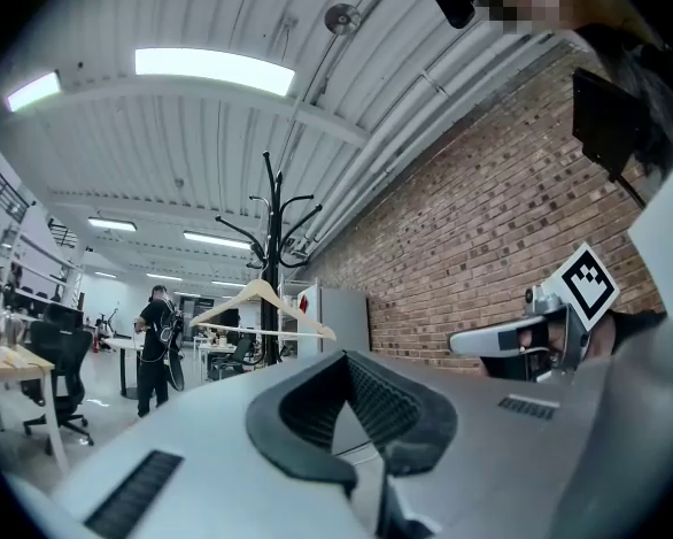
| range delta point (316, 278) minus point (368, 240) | 1.12 meters |
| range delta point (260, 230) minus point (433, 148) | 1.49 meters |
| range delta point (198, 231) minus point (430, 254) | 1.64 meters |
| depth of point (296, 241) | 3.41 meters |
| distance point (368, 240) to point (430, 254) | 0.81 meters |
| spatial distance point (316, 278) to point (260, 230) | 1.24 meters |
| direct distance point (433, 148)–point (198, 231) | 3.86 meters |
